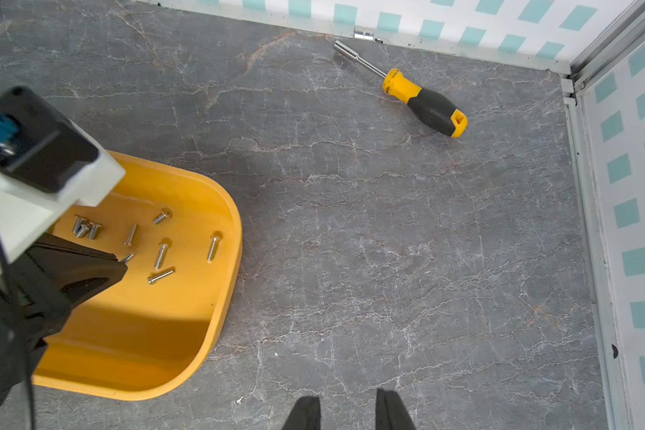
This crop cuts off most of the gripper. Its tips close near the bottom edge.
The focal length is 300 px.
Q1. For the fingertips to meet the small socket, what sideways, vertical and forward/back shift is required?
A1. 17 millimeters to the right, then 148 millimeters up, then 414 millimeters forward.

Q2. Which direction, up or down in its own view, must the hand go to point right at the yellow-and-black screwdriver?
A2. Up.

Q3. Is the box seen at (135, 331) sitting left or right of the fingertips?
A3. Left.

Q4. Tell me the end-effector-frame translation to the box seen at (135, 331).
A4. 200 millimeters to the left, then 101 millimeters down, then 152 millimeters forward.

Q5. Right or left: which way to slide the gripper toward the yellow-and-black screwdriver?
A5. Right.

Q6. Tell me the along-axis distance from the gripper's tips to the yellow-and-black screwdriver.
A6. About 325 millimeters.

